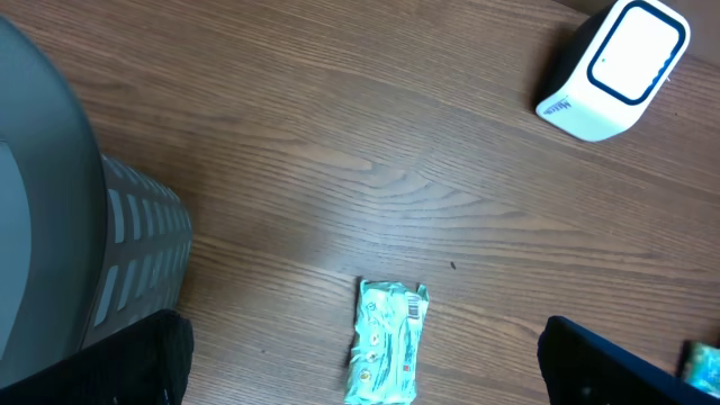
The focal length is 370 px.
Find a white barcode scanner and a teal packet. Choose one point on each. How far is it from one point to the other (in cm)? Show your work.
White barcode scanner: at (623, 52), depth ≈ 35.8 cm
Teal packet: at (390, 305), depth ≈ 37.1 cm
Difference across the image ≈ 34.2 cm
Depth difference = 37.1 - 35.8 = 1.3 cm
Total distance = sqrt(difference across the image^2 + depth difference^2) = sqrt(34.2^2 + 1.3^2) = 34.2 cm
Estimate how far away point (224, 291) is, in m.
0.369
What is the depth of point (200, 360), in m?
0.364
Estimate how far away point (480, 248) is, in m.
0.413
